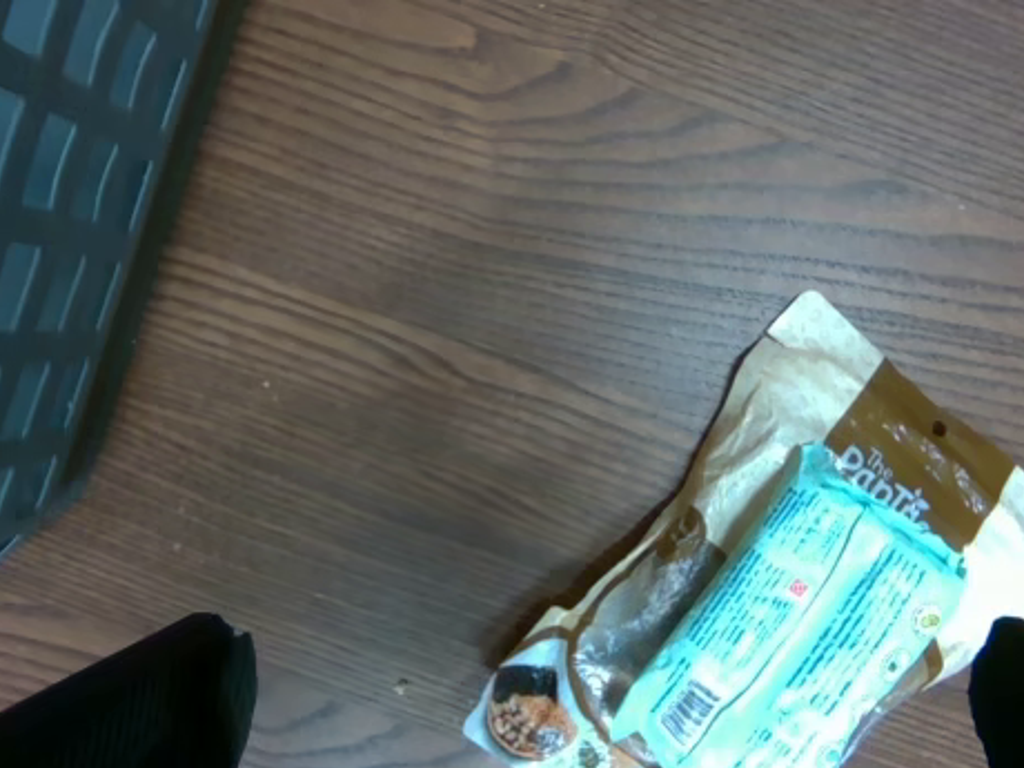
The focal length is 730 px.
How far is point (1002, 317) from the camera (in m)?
0.300
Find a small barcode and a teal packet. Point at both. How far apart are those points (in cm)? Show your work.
Small barcode: pixel (686, 715), depth ≈ 25.6 cm
Teal packet: pixel (815, 619), depth ≈ 25.2 cm
Gap across the image ≈ 5.7 cm
Depth gap = 25.6 - 25.2 = 0.4 cm
Straight-line distance = √(gap across the image² + depth gap²) = √(5.7² + 0.4²) = 5.7 cm
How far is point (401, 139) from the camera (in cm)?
29.3
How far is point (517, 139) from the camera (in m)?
0.294
